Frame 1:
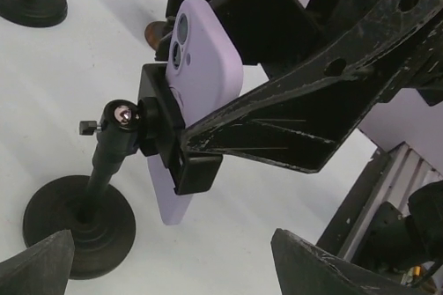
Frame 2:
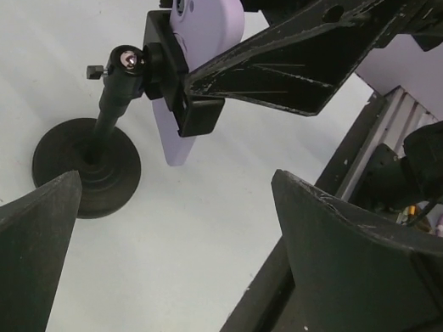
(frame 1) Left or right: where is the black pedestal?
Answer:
left
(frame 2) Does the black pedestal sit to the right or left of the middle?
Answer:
left
